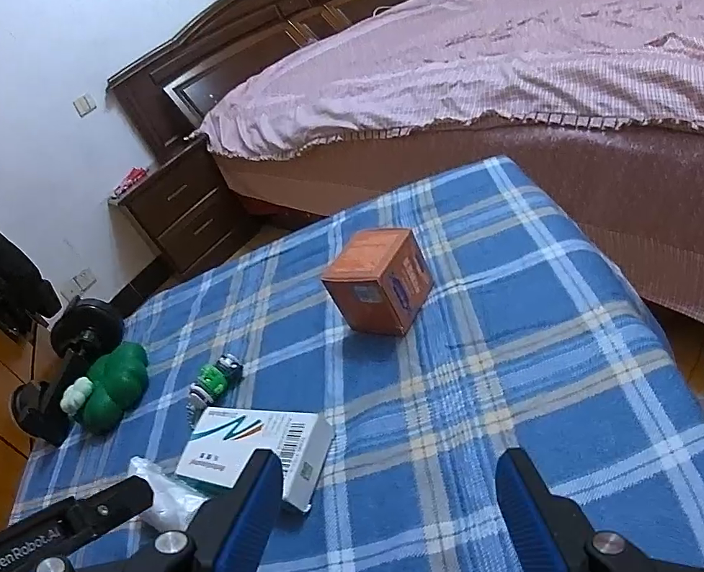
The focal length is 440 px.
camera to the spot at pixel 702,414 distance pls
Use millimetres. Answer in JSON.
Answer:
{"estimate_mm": 140}
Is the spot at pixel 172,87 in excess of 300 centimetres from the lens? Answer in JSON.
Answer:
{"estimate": false}
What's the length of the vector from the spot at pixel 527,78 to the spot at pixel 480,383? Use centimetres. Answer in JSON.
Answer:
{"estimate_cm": 69.9}
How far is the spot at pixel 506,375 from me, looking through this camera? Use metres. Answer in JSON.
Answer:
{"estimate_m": 0.206}
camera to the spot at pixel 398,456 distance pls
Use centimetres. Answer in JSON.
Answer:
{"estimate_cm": 19.9}
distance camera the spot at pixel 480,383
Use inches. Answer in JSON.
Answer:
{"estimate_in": 8.2}
